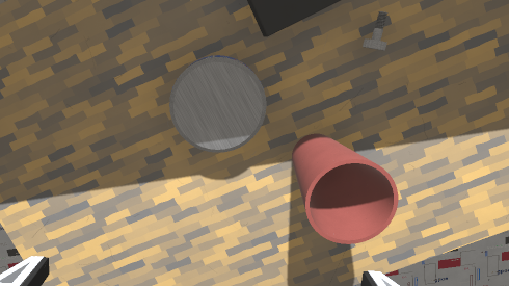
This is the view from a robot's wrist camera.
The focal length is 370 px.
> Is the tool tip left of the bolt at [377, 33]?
yes
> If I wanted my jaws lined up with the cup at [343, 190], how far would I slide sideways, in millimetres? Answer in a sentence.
Measured left/right from the fingertips, the cup at [343, 190] sits 116 mm to the right.
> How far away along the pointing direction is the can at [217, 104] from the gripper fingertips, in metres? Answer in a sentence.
The approach-axis offset between the TCP and the can at [217, 104] is 0.221 m.
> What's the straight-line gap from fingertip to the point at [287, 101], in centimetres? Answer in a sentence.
Measured at the fingertips, my distance to the point at [287, 101] is 26.5 cm.
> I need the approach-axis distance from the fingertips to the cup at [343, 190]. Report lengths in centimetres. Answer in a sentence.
Along the tool axis, the cup at [343, 190] sits beyond the tool tip by 21.3 cm.
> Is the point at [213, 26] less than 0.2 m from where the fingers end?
no
